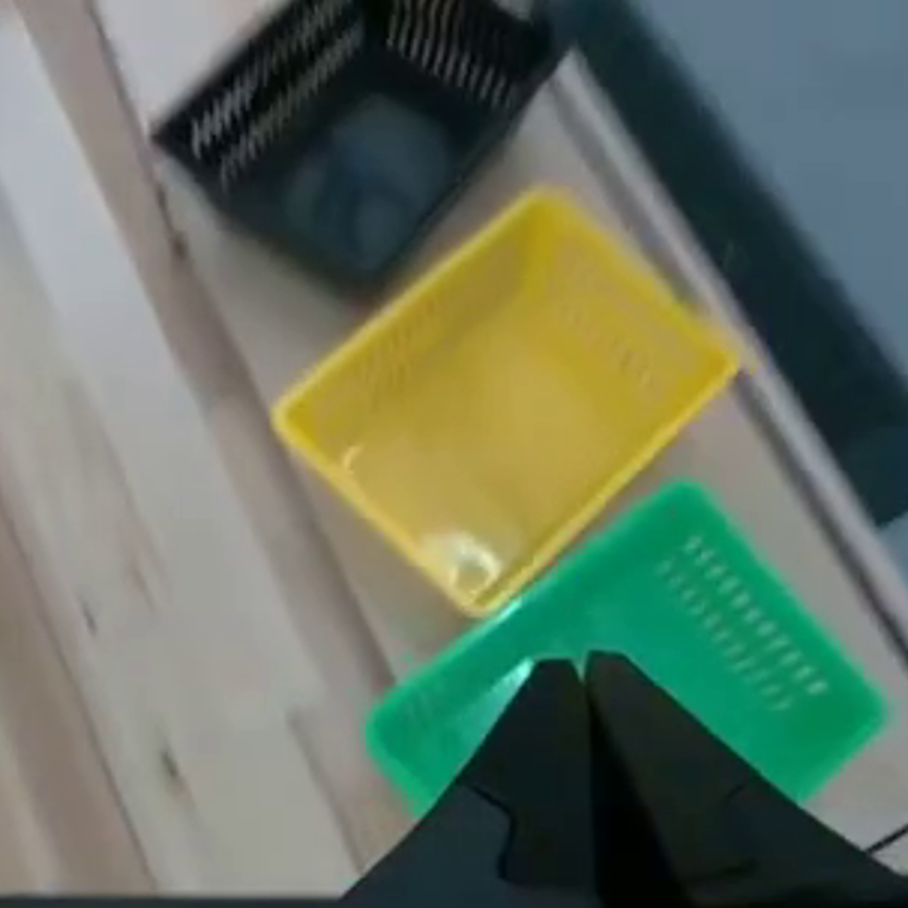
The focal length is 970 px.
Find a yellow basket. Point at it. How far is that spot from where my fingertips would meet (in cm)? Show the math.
Where the fingertips would meet: at (567, 702), depth ~ 10.9 cm
Yellow basket: at (477, 421), depth ~ 43.0 cm
Ahead = object depth - fingertip depth = 43.0 - 10.9 = 32.1 cm
Right of the fingertips ~ -0.9 cm
Down from the fingertips ~ -7.0 cm
Straight-line distance = sqrt(ahead**2 + right**2 + down**2) = sqrt(32.1**2 + (-0.9)**2 + (-7.0)**2) = 32.9 cm
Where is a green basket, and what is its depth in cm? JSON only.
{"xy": [663, 591], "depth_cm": 37.9}
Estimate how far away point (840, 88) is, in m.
1.686
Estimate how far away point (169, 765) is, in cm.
41.6
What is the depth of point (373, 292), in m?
0.435
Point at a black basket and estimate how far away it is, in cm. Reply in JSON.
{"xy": [337, 127], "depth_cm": 45.9}
